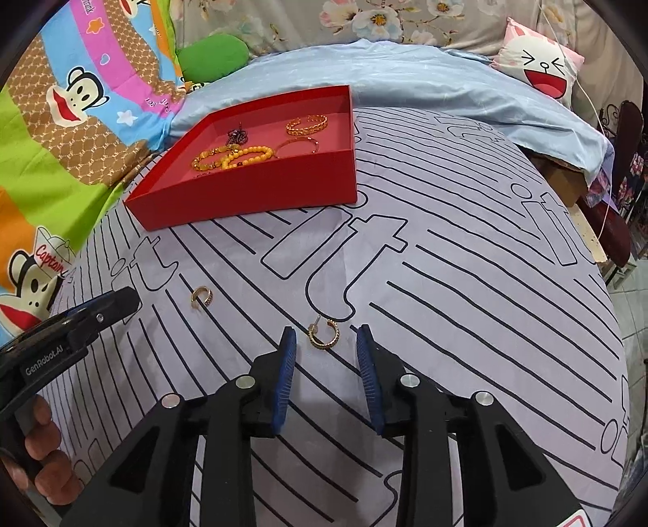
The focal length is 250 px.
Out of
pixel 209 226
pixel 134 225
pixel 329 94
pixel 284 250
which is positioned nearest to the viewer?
pixel 284 250

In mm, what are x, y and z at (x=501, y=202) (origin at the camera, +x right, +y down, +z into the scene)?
(159, -63, 180)

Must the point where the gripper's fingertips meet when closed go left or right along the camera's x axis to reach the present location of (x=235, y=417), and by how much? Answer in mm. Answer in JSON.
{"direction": "left", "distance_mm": 27}

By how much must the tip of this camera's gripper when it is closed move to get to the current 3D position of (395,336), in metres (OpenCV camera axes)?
(0.038, -0.001, 0.005)

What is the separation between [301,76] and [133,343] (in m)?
0.602

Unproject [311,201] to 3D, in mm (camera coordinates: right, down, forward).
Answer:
(-11, -58, 199)

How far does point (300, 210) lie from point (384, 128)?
18.7cm

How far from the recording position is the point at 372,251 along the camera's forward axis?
171 mm

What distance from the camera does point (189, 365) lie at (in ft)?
0.466

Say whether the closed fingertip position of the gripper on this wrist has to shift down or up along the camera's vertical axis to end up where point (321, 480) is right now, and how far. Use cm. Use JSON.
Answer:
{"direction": "down", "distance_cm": 6.8}

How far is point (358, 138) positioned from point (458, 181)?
5.30 inches

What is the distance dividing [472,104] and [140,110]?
31.00 inches

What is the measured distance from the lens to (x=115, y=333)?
16.4 centimetres

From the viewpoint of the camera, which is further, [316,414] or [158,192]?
[158,192]

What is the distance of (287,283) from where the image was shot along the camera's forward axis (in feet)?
0.546

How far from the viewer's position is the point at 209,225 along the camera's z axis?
0.217 meters

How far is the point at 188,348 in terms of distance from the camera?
0.149m

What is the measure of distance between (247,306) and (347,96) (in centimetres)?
33.3

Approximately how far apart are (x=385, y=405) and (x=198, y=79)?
1203 mm

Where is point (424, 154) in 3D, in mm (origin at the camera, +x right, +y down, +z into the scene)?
(108, -129, 236)

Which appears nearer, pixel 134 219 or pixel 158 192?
pixel 158 192

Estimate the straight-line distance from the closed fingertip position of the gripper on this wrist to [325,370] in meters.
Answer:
0.017

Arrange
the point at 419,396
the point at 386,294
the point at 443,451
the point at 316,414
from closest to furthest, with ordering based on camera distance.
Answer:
the point at 443,451
the point at 419,396
the point at 316,414
the point at 386,294

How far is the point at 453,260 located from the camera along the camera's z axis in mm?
156

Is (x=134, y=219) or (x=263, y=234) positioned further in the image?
(x=134, y=219)

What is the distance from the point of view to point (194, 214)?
214 mm

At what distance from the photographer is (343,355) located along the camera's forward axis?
134 mm
